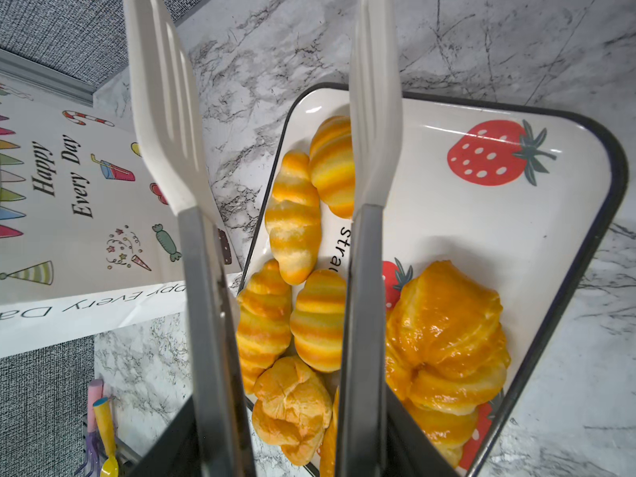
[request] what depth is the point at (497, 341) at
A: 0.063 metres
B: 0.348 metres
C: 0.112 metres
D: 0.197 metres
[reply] D
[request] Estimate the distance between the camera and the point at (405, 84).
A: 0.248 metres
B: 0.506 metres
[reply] A
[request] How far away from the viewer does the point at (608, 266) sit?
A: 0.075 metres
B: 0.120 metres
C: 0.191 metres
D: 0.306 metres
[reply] C
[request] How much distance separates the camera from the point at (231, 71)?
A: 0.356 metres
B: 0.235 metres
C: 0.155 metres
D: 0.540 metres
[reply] A
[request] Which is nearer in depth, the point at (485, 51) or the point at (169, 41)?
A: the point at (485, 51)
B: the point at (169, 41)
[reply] B
